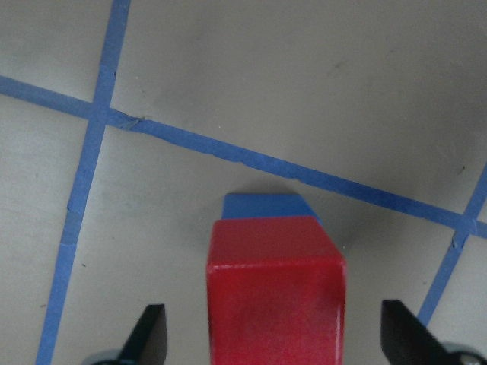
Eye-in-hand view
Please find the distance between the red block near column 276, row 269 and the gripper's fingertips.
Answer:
47 mm
